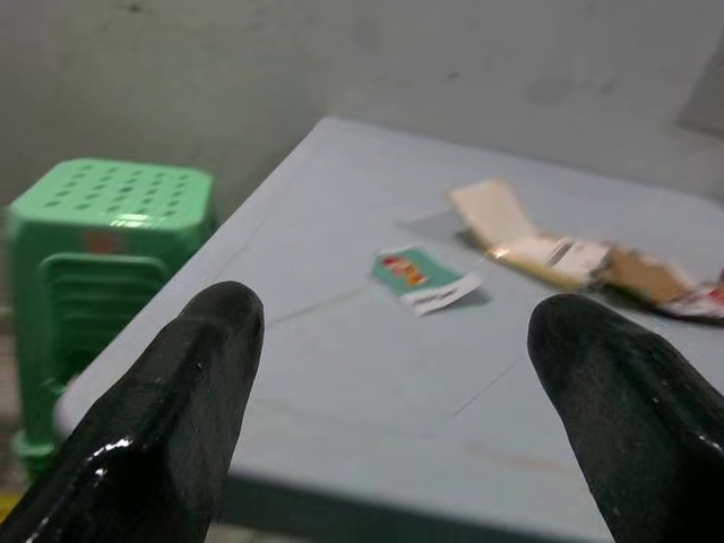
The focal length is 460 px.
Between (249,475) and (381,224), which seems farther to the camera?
(381,224)

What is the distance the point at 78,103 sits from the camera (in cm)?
87.4

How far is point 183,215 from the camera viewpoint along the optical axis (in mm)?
690

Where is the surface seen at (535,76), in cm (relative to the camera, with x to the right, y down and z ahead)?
(31.4, -36.8, 84.1)

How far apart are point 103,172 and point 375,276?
63.4 centimetres

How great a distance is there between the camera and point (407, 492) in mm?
189

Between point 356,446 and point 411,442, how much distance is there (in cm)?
2.6

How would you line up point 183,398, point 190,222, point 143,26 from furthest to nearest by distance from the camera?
1. point 143,26
2. point 190,222
3. point 183,398

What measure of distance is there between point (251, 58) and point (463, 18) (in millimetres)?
390

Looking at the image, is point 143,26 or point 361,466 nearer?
point 361,466

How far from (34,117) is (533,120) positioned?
3.168 ft

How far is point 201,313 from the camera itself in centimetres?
8.3

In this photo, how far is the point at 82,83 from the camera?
85.9 centimetres

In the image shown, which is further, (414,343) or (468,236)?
(468,236)

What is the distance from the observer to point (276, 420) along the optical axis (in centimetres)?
20.7

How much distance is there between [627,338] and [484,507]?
143 mm

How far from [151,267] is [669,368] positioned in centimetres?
69.7

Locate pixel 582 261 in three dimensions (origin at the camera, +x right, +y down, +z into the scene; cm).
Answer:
(19.9, -1.2, 42.0)

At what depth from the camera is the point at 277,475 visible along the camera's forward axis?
183 mm

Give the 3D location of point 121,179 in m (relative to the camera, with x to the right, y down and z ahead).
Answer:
(-0.404, -0.159, 0.752)

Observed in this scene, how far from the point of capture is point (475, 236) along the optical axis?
0.454m

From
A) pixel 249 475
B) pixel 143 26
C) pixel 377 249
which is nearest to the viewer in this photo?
pixel 249 475

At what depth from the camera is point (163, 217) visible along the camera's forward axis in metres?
0.675
